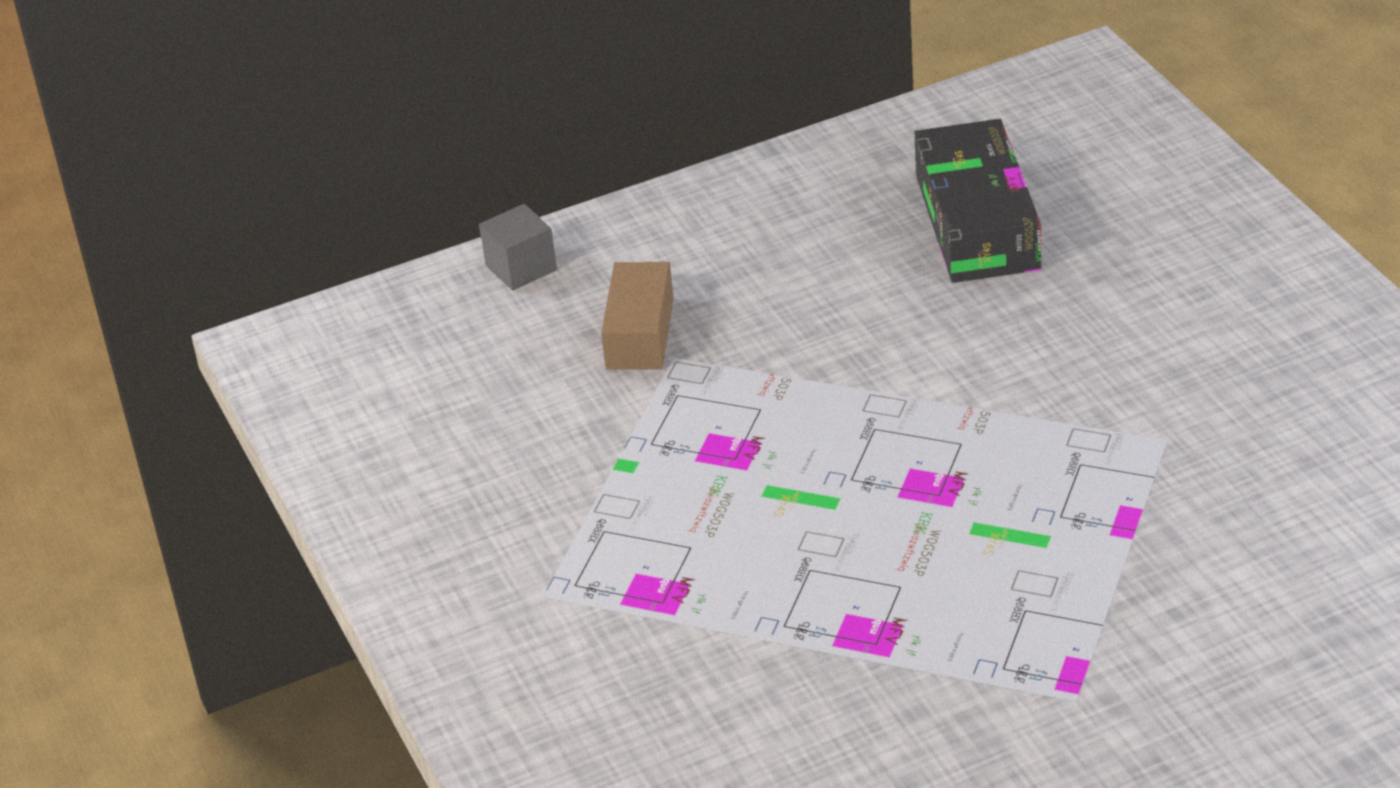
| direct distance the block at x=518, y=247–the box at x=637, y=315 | 0.3 feet |
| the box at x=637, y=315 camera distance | 5.7 feet |
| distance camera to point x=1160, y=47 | 10.0 feet |
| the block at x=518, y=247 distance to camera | 5.9 feet |
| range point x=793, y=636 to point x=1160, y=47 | 5.3 feet |
